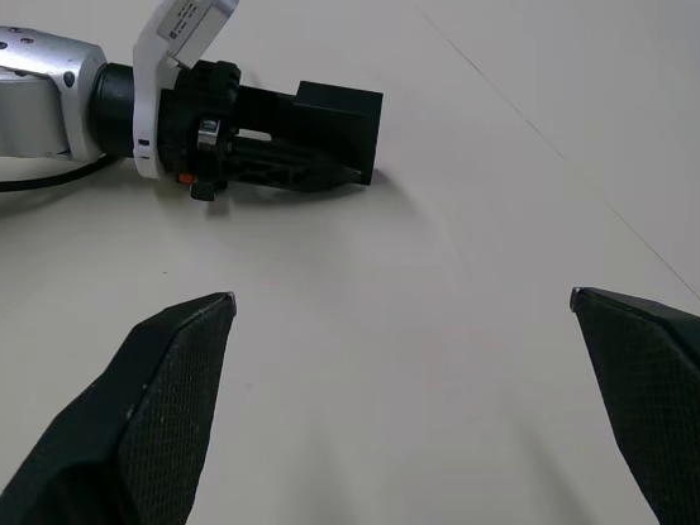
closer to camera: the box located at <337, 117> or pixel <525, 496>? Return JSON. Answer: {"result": "pixel <525, 496>"}
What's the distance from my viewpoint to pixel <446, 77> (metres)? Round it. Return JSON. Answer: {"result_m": 0.39}
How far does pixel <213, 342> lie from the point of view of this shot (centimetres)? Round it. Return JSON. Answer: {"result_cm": 9}
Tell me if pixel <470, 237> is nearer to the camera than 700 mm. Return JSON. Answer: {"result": true}
